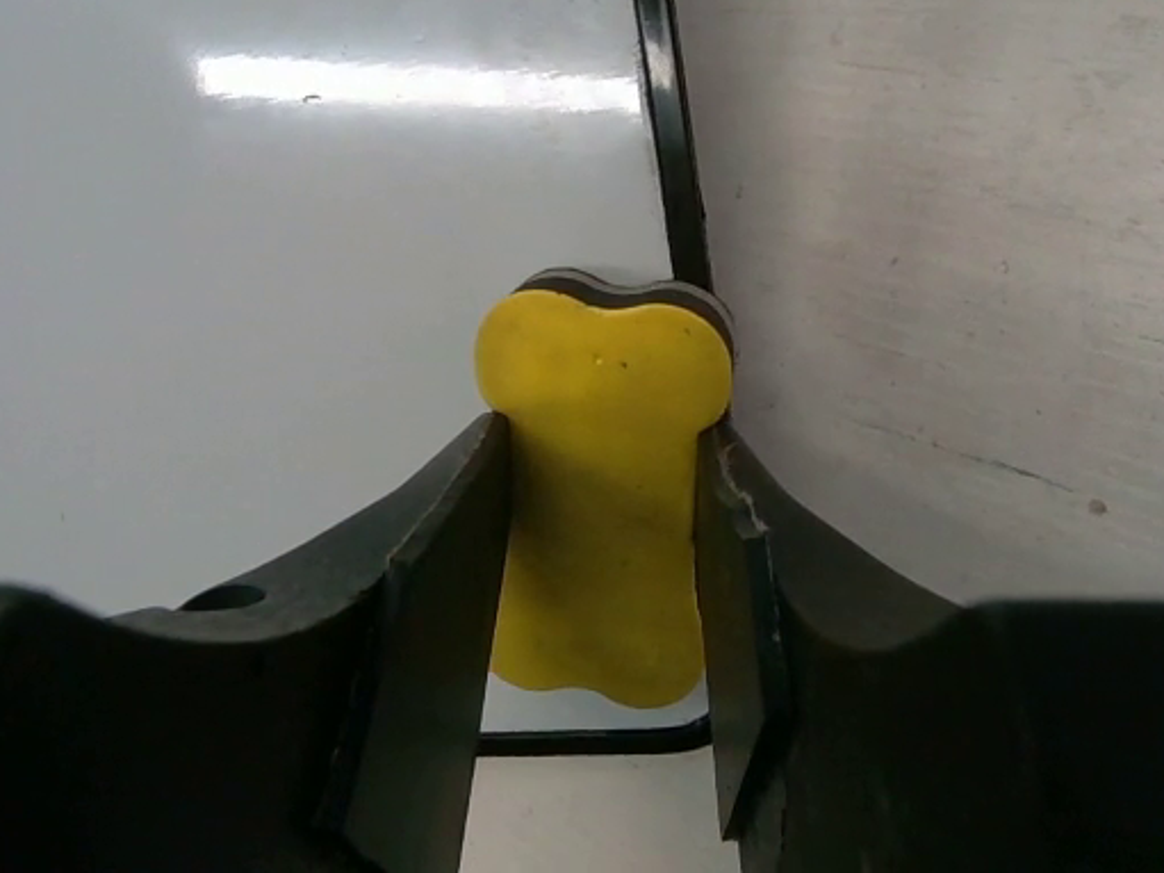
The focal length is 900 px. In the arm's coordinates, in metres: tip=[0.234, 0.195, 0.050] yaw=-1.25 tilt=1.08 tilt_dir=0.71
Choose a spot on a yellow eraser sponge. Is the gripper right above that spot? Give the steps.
Yellow eraser sponge: at (600, 475)
Going straight down, the gripper lands at: (605, 439)
Error right in the picture: about 0.004 m
Error up in the picture: about -0.006 m
Picture right, in the arm's axes = (cos(yaw), sin(yaw)) = (cos(-1.25), sin(-1.25)) = (0.315, -0.949)
Picture up, in the arm's axes = (-sin(yaw), cos(yaw)) = (0.949, 0.315)
Move = error right * picture right + error up * picture up = 0.004 * (0.315, -0.949) + (-0.006) * (0.949, 0.315) = (-0.004, -0.006) m
New position = tip + move = (0.234, 0.195) + (-0.004, -0.006) = (0.230, 0.189) m
Distance to move = sqrt((-0.004)^2 + (-0.006)^2) = 0.007 m
Lined up (within 0.02 m)? 0.007 < 0.02, so yes
